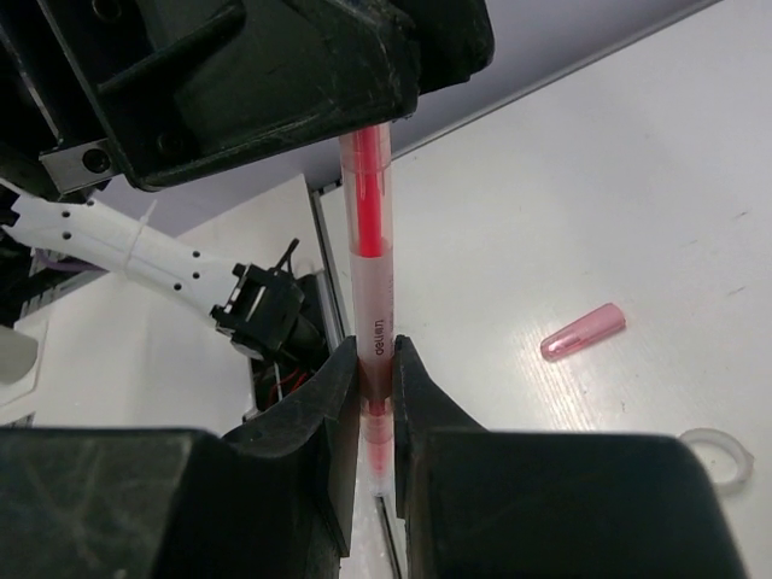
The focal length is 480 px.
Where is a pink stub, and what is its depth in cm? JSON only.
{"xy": [601, 322], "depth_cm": 45.8}
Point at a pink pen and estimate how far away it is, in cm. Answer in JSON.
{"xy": [366, 150], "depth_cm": 10.1}
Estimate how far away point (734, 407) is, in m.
0.395
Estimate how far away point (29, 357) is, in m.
0.762
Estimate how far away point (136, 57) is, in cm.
10.4
